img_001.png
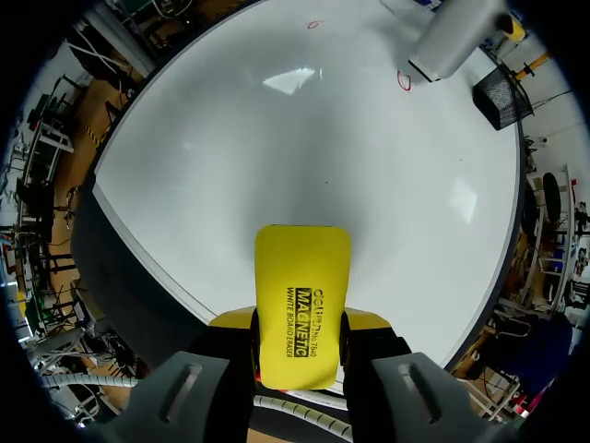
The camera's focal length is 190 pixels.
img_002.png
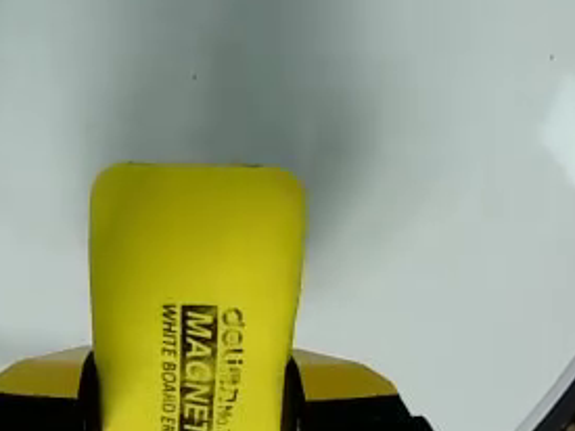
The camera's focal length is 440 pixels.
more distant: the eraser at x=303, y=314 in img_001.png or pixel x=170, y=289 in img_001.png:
pixel x=170, y=289 in img_001.png
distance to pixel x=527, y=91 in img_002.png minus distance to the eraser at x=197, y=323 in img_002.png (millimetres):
99
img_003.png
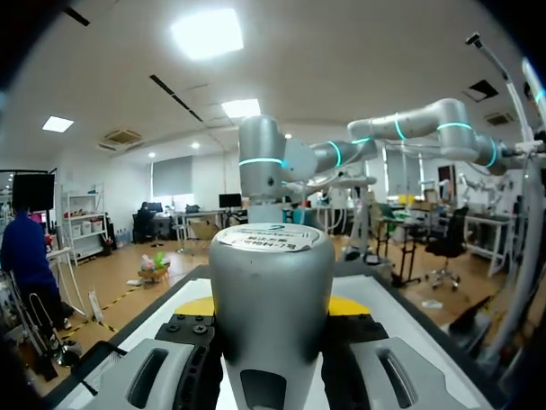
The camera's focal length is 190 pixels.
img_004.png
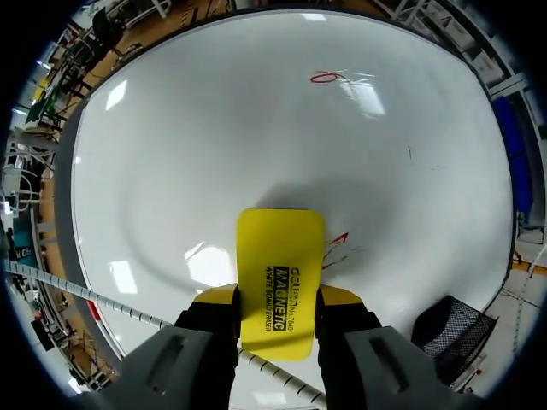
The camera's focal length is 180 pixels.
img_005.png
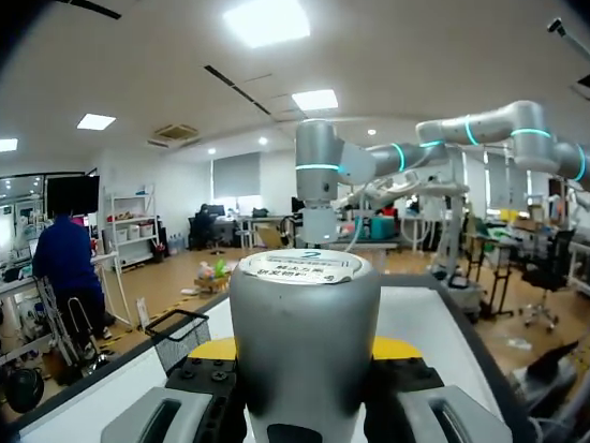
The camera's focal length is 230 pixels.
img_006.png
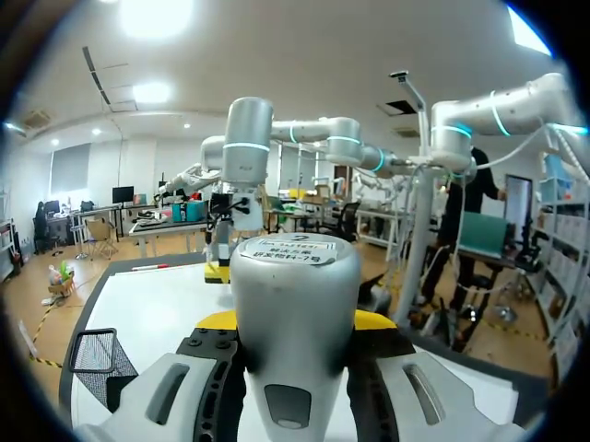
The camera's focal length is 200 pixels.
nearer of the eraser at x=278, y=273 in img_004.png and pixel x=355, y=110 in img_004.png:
eraser at x=278, y=273 in img_004.png
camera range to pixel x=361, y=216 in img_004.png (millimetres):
135
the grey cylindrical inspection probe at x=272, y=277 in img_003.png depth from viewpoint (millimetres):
59
